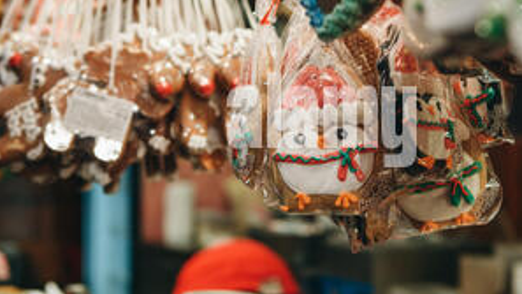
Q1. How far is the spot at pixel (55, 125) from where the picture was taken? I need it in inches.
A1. Around 56.3 in.

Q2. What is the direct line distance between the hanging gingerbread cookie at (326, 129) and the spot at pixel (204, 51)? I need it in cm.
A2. Around 34.9 cm.

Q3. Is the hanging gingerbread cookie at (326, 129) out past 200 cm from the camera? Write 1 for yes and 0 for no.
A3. 0

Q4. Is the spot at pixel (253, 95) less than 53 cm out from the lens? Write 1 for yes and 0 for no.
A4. 0

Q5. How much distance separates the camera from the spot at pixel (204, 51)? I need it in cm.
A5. Around 148.5 cm.

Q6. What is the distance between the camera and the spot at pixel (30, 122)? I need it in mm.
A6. Around 1461 mm.

